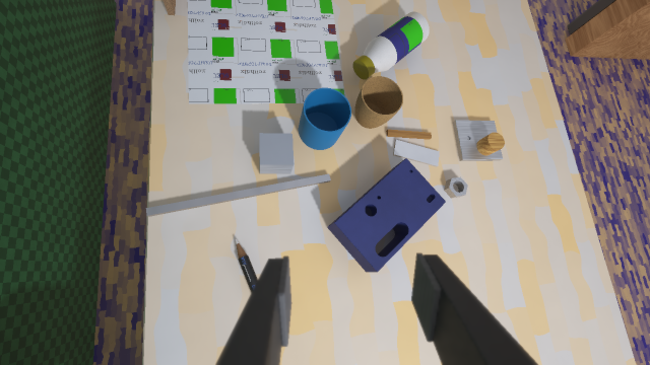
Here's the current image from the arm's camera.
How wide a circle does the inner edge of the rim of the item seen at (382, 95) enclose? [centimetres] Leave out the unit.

5.3

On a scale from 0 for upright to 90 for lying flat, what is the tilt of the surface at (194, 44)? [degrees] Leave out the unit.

90

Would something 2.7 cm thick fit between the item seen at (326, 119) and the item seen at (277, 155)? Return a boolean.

False

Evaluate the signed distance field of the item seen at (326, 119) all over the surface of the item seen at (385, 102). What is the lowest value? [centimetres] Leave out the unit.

2.1

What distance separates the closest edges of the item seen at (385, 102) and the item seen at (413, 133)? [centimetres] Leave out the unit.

1.1

